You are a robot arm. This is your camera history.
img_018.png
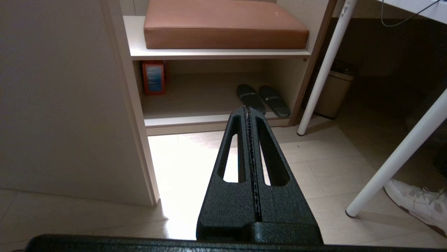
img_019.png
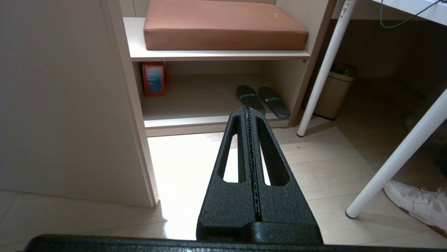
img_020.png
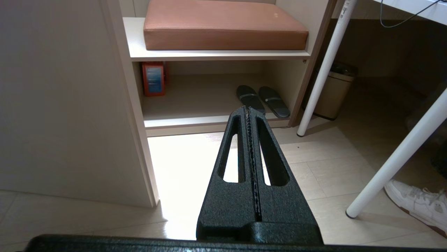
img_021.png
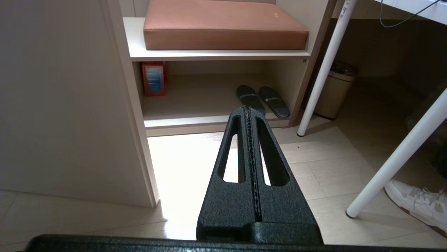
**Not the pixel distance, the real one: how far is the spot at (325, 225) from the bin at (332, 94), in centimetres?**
The distance separating the spot at (325, 225) and the bin at (332, 94) is roughly 72.9 cm.

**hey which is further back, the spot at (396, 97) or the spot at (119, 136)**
Measured from the camera, the farther of the spot at (396, 97) and the spot at (119, 136) is the spot at (396, 97).

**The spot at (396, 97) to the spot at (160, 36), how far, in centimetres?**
A straight line from the spot at (396, 97) to the spot at (160, 36) would be 162.8 cm long.

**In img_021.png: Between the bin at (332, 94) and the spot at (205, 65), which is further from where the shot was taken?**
Between the spot at (205, 65) and the bin at (332, 94), the more distant from the lens is the spot at (205, 65).

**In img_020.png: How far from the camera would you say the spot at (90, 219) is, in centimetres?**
The photo places the spot at (90, 219) at a depth of 82.1 cm.

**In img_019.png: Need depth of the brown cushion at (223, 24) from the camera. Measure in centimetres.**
The brown cushion at (223, 24) lies at roughly 94.2 cm from the camera.

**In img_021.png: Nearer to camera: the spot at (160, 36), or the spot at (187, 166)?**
Depth-wise, of the spot at (160, 36) and the spot at (187, 166), the nearer is the spot at (160, 36).

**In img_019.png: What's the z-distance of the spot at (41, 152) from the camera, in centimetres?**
The camera is separated from the spot at (41, 152) by 68.0 cm.

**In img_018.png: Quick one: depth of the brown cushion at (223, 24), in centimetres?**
The camera sees the brown cushion at (223, 24) at a depth of 92.9 cm.

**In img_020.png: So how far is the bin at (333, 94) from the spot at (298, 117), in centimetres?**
Measured in 3D, the distance from the bin at (333, 94) to the spot at (298, 117) is 22.5 cm.

